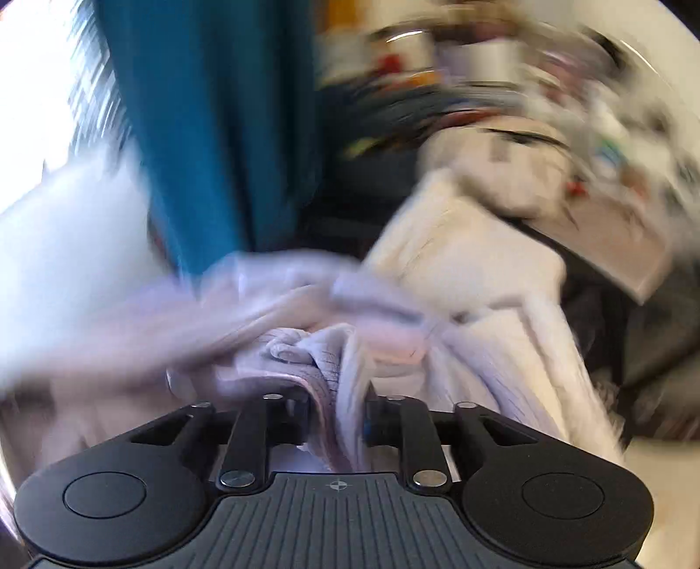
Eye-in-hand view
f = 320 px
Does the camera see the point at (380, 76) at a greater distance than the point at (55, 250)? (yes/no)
no

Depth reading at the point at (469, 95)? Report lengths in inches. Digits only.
18.6

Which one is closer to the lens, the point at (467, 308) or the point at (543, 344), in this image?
point at (543, 344)

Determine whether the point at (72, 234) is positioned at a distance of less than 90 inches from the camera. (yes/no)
yes

